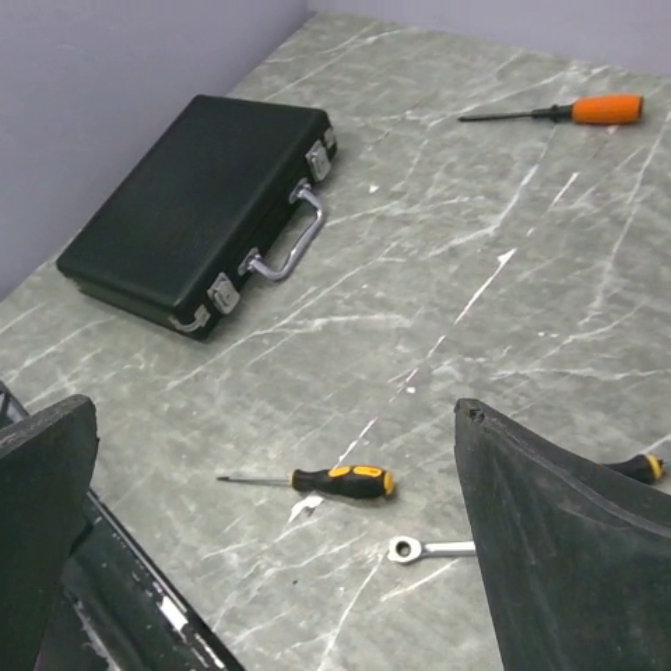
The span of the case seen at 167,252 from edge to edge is 12 inches.
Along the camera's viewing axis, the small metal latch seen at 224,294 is 25 inches out.
